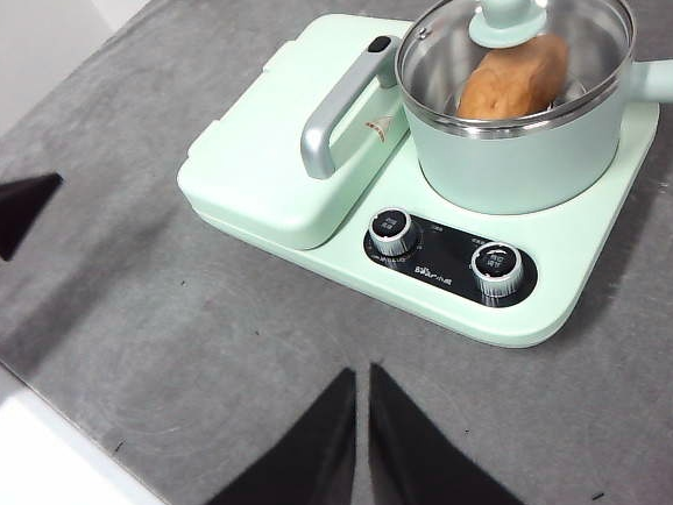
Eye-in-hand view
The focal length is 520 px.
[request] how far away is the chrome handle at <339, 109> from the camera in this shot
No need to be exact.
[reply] 40 cm.
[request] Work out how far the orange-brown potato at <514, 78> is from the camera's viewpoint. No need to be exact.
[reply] 35 cm.
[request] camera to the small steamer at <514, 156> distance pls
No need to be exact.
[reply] 33 cm.
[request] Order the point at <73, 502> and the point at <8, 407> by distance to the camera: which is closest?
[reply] The point at <73, 502>.
